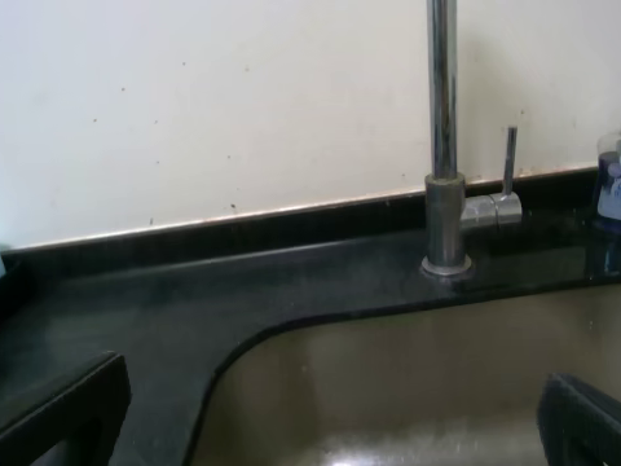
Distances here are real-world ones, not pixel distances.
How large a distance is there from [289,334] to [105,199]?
282 millimetres

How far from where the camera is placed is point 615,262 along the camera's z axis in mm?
389

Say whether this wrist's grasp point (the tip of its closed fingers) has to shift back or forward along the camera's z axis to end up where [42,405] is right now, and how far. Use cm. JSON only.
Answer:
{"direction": "back", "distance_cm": 2.2}

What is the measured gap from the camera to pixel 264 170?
487 mm

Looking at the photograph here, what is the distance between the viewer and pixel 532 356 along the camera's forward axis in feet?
1.312

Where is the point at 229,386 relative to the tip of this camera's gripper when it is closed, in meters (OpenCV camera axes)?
(-0.072, 0.091, 0.254)

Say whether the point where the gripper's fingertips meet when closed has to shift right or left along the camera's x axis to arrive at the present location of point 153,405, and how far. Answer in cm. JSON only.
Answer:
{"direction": "left", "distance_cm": 12.6}

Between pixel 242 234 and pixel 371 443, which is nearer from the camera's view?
pixel 371 443

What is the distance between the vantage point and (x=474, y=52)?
435 millimetres

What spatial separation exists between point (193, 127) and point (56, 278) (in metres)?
0.256

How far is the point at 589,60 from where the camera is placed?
0.437 metres

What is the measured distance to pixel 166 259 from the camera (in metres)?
0.519

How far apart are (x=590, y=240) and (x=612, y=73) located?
185mm

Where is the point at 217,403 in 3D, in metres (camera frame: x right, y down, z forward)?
(-0.072, 0.133, 0.333)

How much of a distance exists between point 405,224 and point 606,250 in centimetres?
20.6

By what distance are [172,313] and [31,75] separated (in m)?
0.285

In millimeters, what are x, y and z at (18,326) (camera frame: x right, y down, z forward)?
(-307, 99, 459)

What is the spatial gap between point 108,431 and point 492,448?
16.85 inches

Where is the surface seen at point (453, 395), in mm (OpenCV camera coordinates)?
(145, 164, 418)

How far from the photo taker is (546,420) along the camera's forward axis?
0.301 feet

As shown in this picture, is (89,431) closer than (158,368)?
Yes

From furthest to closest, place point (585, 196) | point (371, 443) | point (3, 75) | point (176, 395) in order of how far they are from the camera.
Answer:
1. point (585, 196)
2. point (3, 75)
3. point (371, 443)
4. point (176, 395)

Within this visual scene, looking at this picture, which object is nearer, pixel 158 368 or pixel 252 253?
pixel 158 368

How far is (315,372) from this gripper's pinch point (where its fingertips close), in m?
0.318

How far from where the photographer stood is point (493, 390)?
41.5cm

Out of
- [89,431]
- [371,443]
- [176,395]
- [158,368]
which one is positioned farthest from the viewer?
[371,443]

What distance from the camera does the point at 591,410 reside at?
7.6 centimetres
